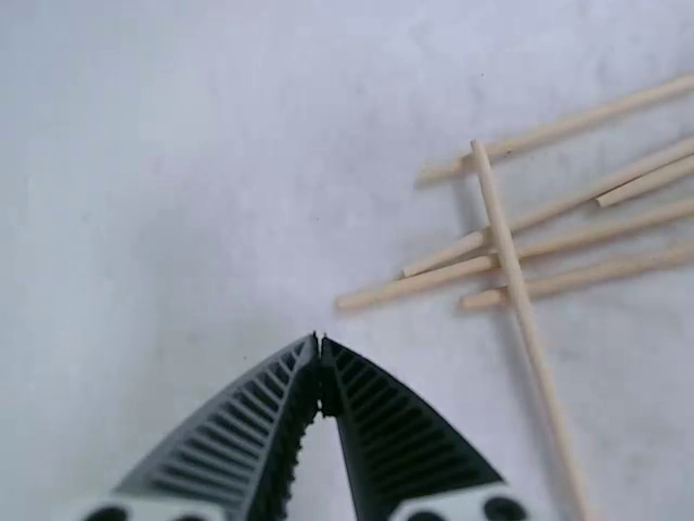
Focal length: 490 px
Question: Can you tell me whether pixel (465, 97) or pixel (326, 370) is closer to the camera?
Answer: Weighing pixel (465, 97) against pixel (326, 370) for camera distance, the nearer is pixel (326, 370).

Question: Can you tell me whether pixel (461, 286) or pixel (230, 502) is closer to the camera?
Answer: Weighing pixel (461, 286) against pixel (230, 502) for camera distance, the nearer is pixel (230, 502).

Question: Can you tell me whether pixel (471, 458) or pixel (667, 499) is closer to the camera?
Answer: Weighing pixel (471, 458) against pixel (667, 499) for camera distance, the nearer is pixel (471, 458).

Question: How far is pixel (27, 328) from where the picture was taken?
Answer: Along the camera's viewing axis, pixel (27, 328) is 8.4 inches out.

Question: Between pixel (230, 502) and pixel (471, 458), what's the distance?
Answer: Between pixel (230, 502) and pixel (471, 458), the distance is 1.6 inches.

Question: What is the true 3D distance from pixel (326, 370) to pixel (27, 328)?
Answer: As the crow flies, pixel (326, 370) to pixel (27, 328) is 6.4 inches.

